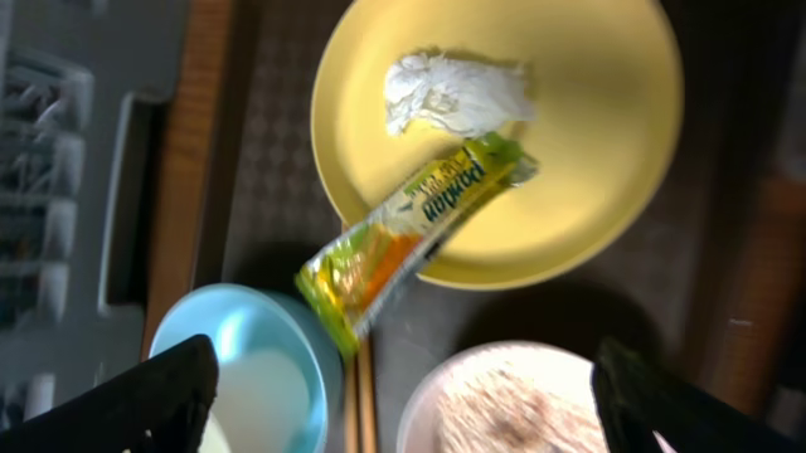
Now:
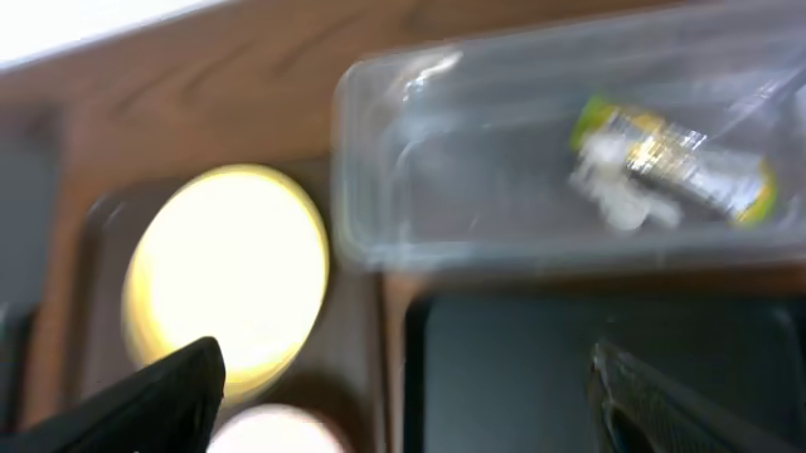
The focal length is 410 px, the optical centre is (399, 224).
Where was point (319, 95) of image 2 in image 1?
out of view
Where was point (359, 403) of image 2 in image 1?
[654, 350]
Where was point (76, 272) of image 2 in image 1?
[226, 58]
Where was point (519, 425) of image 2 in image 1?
out of view
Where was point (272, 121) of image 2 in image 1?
out of view
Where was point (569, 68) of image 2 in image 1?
out of view
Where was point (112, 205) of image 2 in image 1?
out of view
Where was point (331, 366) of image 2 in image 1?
[618, 286]
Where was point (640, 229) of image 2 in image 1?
out of view
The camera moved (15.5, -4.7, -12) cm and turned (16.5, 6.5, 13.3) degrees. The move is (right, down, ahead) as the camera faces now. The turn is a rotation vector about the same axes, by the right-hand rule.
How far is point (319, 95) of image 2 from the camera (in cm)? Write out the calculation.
Match in image 1: out of view, so can't triangulate
Depth by eye: about 38.7 cm
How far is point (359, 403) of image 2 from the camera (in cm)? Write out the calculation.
Match in image 1: (654, 350)
Lens distortion: small
Corrected for the turn = (654, 350) rotated by (-16.5, -6.5, -13.3) degrees = (655, 416)
Shift in x = 655 - 359 = 296 px
Pixels from centre = 655 - 399 = 256 px
Depth = (focal length * move right - pixels from centre * move ahead) / shift = (410 * 15.5 - 256 * (-12)) / 296 = (6355 - (-3072)) / 296 = 9427 / 296 = 31.8 cm
